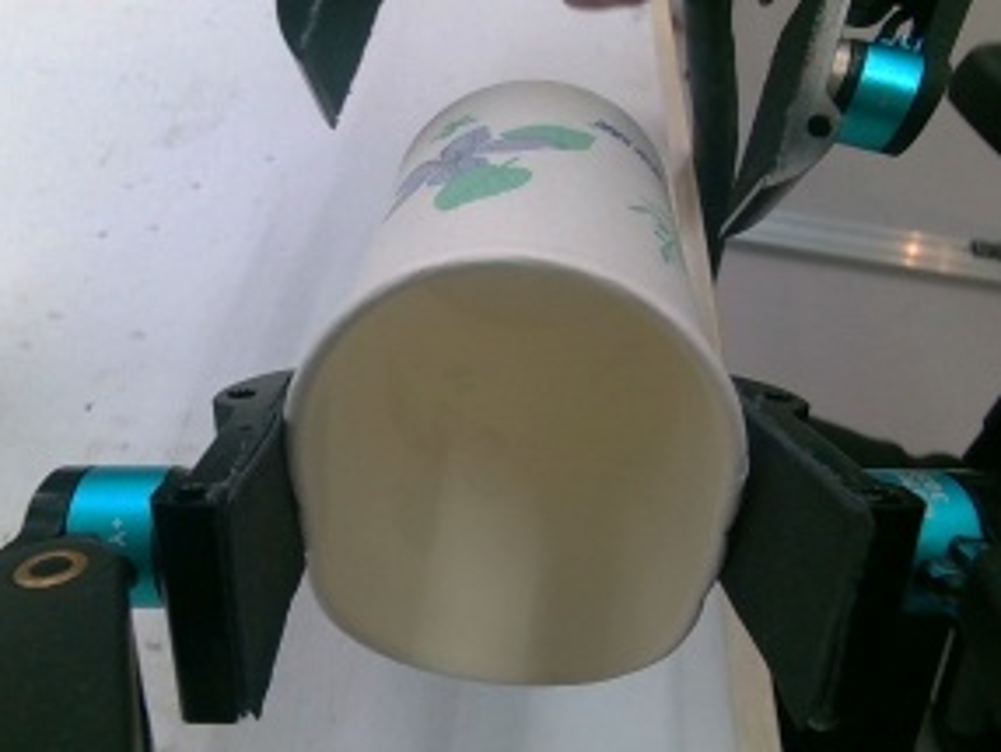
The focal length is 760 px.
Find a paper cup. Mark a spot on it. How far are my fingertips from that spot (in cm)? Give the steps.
Where the fingertips would meet: at (499, 469), depth ≈ 11.4 cm
Paper cup: at (519, 463), depth ≈ 8.7 cm
Ahead = object depth - fingertip depth = 8.7 - 11.4 = -2.7 cm
Right of the fingertips ≈ 0.0 cm
Down from the fingertips ≈ -0.2 cm
Distance = √(ahead² + right² + down²) = √((-2.7)² + 0.0² + (-0.2)²) = 2.7 cm
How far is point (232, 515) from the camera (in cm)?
7.5
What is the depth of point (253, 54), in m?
0.36
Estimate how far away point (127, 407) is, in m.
0.25
